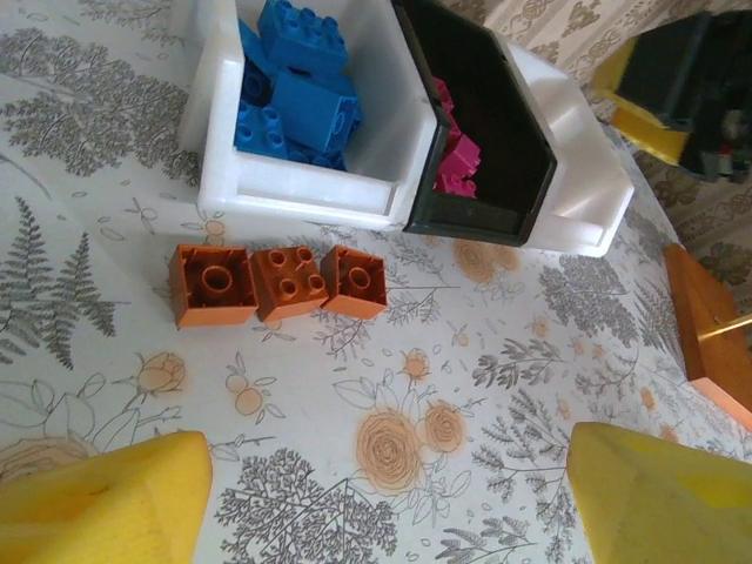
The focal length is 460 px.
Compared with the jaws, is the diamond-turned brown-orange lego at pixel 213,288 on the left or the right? left
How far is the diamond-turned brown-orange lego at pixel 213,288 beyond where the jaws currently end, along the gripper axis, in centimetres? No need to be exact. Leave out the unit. 11
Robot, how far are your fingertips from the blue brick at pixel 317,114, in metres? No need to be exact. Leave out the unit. 0.20
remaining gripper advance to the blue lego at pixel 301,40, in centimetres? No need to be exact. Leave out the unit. 23
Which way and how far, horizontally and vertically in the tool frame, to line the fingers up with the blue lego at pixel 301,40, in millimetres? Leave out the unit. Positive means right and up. -49, 83
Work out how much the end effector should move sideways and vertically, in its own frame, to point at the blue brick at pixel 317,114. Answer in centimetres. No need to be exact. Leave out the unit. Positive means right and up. -4, 5
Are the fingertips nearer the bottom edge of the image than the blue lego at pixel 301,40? yes
